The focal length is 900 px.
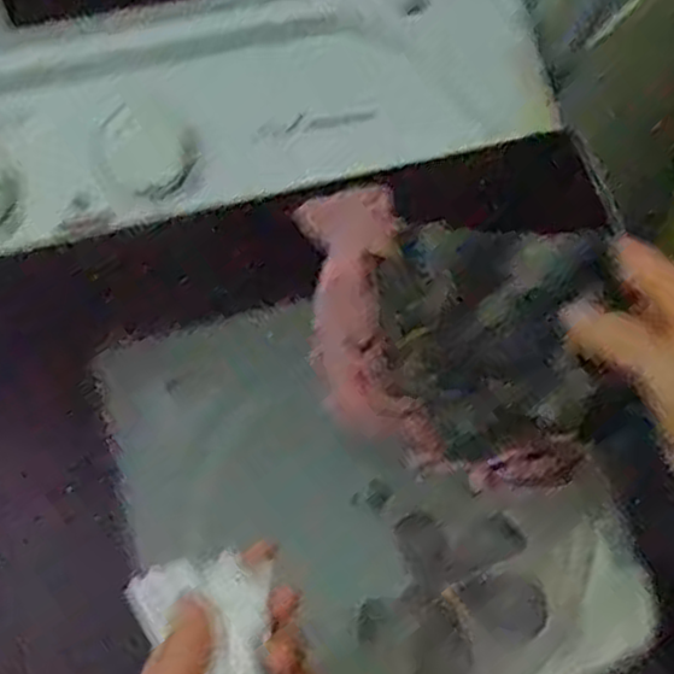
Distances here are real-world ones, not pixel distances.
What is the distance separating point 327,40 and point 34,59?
17.4cm

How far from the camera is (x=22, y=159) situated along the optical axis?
54.1cm

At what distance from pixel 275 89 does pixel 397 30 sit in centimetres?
8.7

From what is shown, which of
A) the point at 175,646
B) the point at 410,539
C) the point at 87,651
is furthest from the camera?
the point at 87,651

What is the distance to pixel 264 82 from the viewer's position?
22.10 inches

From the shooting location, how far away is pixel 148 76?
550 millimetres

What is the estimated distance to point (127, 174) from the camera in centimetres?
55.6

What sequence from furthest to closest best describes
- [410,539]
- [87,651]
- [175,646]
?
[87,651] > [410,539] > [175,646]

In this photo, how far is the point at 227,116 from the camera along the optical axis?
0.562 m

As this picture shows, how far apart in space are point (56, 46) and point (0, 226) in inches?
4.36

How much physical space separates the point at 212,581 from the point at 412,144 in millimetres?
320

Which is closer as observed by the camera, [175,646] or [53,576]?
[175,646]

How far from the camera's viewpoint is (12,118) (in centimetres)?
53.9

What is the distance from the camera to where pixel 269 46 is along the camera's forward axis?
561 mm

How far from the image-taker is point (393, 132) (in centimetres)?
57.5

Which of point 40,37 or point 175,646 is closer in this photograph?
point 175,646

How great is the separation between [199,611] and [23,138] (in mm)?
313

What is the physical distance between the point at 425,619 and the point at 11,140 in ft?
1.180

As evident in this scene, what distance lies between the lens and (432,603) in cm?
45.7

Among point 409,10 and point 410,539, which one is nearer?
point 410,539

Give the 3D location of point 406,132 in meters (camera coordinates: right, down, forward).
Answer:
(0.045, -0.131, 0.576)

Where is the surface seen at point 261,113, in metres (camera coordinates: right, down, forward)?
(-0.046, -0.137, 0.563)

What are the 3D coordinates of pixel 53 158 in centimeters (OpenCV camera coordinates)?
(-16.6, -10.5, 54.5)
